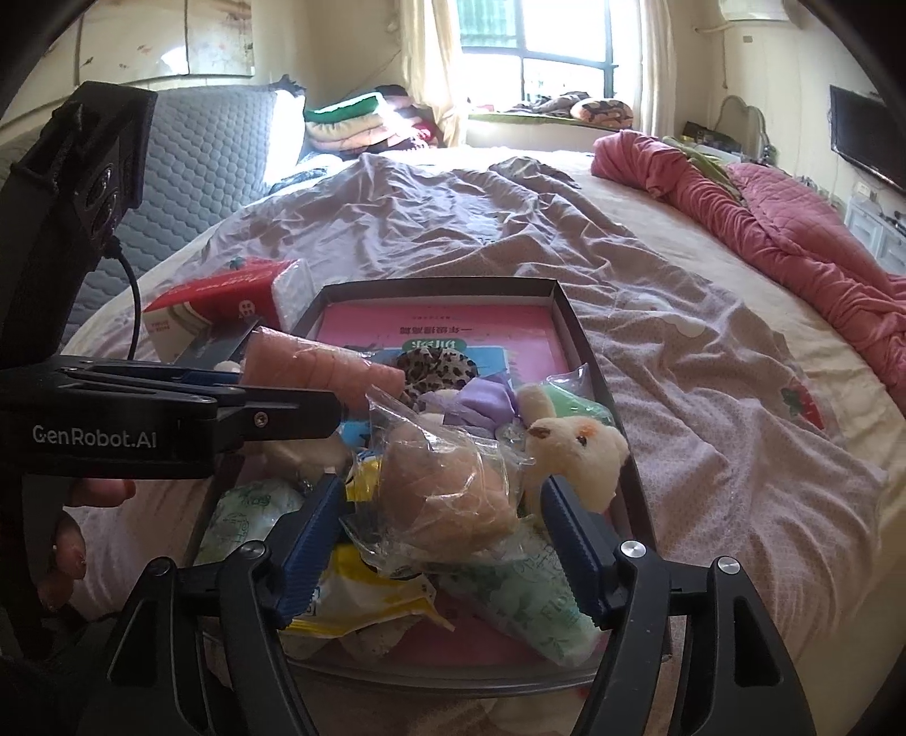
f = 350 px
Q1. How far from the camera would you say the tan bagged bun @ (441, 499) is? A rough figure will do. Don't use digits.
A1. eleven centimetres

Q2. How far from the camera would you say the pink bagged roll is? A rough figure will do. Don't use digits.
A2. fifteen centimetres

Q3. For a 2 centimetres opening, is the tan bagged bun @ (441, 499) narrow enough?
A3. no

